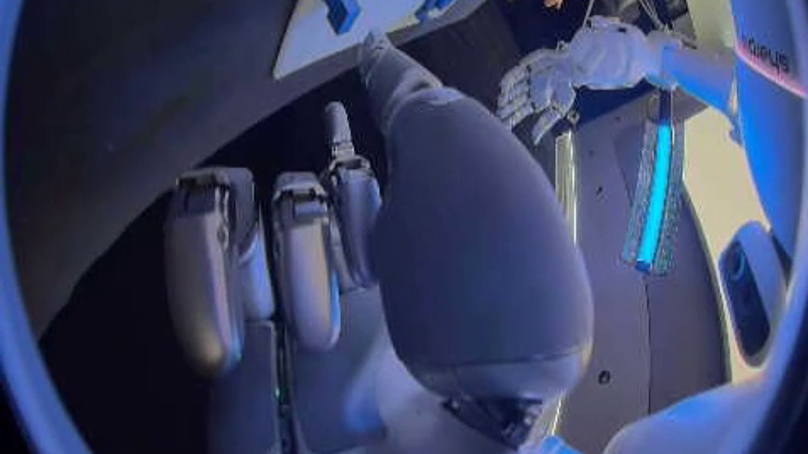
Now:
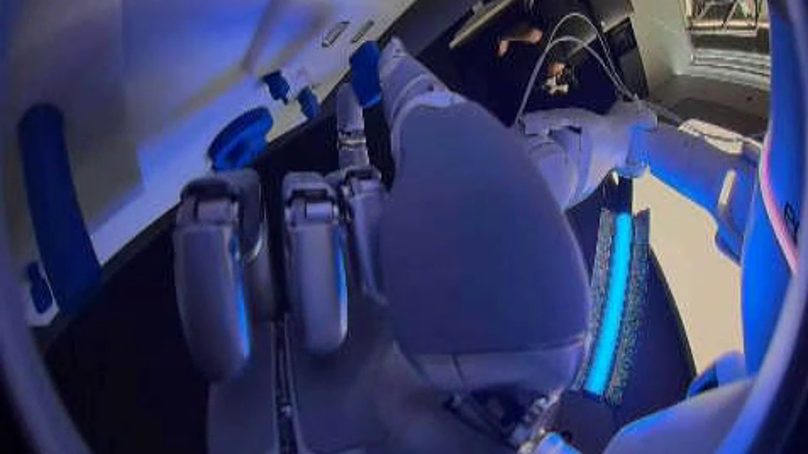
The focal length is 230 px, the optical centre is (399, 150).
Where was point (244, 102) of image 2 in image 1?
out of view
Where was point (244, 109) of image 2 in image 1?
out of view
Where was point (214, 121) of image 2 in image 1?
out of view
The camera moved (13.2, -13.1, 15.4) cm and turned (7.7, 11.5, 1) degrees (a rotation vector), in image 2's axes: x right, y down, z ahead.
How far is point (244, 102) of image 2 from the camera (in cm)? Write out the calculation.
Same point in image 1: out of view, so can't triangulate
Estimated depth ≈ 14.0 cm
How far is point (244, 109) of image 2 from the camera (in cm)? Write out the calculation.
Same point in image 1: out of view, so can't triangulate
Estimated depth ≈ 14.9 cm
